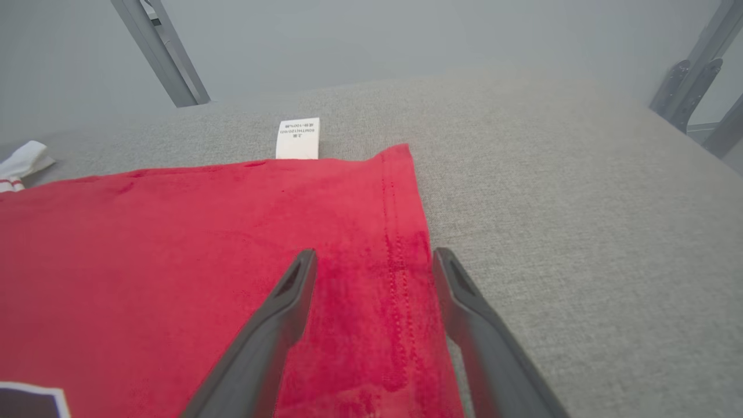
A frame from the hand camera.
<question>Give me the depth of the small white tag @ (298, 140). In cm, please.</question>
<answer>About 17 cm.</answer>
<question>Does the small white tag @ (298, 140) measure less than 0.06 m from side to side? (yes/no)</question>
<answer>Yes.</answer>
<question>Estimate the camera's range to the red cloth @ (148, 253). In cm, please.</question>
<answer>About 14 cm.</answer>
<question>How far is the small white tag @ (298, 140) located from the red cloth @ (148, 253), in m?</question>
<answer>About 0.10 m.</answer>
